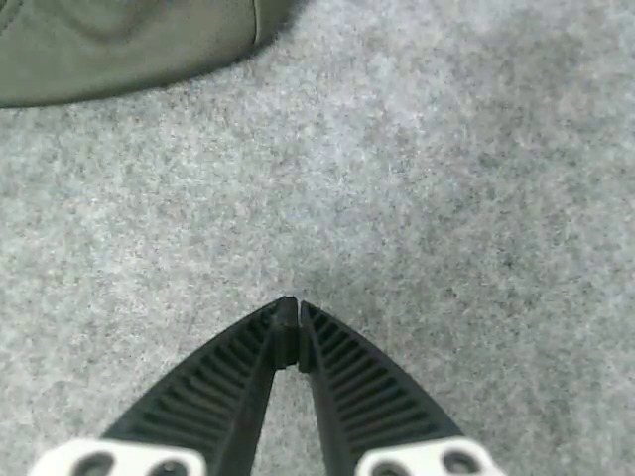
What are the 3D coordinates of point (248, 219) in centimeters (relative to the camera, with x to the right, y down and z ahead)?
(-2.5, -0.6, 14.2)

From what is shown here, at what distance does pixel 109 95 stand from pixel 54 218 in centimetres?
4.3

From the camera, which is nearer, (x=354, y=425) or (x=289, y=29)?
(x=354, y=425)

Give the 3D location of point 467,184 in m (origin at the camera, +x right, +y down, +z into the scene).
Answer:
(0.044, -0.017, 0.140)

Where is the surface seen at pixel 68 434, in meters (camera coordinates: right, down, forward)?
(-0.079, 0.060, 0.136)

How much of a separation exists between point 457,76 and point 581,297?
78 mm

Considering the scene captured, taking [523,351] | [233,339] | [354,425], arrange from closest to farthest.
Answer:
[354,425] < [233,339] < [523,351]

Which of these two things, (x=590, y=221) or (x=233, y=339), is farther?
(x=590, y=221)

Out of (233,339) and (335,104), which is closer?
(233,339)

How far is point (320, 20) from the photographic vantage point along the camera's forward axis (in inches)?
5.81

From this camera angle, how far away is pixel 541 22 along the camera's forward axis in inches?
5.69

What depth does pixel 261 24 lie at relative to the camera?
0.138 metres

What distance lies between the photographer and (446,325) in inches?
5.33

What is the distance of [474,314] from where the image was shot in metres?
0.136

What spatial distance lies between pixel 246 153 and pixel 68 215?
0.197ft

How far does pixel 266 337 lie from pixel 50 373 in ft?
0.255

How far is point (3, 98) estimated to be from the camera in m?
0.136

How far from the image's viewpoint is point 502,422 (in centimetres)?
13.2

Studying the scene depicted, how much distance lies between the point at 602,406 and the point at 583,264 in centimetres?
4.2

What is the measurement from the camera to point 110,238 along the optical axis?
0.143 metres

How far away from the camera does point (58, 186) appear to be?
14.5 cm

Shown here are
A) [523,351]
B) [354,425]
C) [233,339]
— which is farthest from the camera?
[523,351]

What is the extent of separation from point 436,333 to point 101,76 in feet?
0.416
